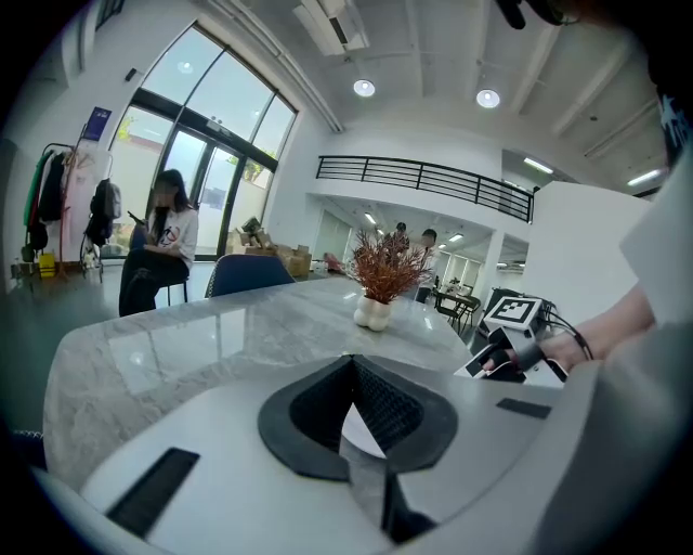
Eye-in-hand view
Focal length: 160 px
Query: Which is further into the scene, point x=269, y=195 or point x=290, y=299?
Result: Point x=269, y=195
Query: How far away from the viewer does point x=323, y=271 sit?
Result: 5.99 m
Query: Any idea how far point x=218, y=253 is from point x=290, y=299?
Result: 3.73 m
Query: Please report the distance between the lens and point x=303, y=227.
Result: 4.95 m
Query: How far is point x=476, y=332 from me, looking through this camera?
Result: 2.96 m
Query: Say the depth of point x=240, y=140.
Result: 2.52 m
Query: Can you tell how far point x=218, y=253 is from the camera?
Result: 3.01 m
